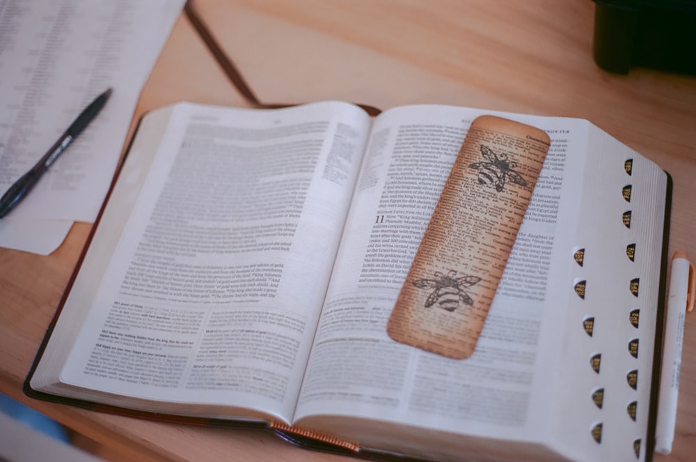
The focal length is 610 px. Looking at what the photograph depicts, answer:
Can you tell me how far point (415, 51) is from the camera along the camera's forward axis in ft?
2.32

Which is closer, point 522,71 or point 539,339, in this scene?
point 539,339

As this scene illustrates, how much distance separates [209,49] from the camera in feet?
2.48

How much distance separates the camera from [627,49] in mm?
613

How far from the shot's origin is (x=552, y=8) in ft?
2.32

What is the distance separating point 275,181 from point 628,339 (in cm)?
35

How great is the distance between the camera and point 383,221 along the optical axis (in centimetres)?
56

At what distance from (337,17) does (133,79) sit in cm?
26

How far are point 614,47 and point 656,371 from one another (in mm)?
323

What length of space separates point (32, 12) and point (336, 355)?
663 mm

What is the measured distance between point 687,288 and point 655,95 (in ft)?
0.72

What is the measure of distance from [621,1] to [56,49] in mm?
671

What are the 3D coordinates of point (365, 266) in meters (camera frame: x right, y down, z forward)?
(0.02, 0.03, 0.54)

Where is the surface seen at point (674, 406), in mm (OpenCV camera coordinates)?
(258, 139, 483)

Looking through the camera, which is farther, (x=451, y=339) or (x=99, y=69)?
(x=99, y=69)

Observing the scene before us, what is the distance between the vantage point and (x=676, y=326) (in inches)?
20.1

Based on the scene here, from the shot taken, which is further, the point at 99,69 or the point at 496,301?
the point at 99,69

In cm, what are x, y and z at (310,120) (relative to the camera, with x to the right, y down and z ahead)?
(-4, -12, 64)

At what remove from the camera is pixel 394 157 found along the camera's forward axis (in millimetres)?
587

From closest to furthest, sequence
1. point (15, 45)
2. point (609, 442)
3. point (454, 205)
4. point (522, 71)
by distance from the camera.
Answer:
point (609, 442), point (454, 205), point (522, 71), point (15, 45)

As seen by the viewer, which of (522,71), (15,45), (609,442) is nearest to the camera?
(609,442)

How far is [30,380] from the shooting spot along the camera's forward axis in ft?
1.84

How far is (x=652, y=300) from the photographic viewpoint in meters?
0.52
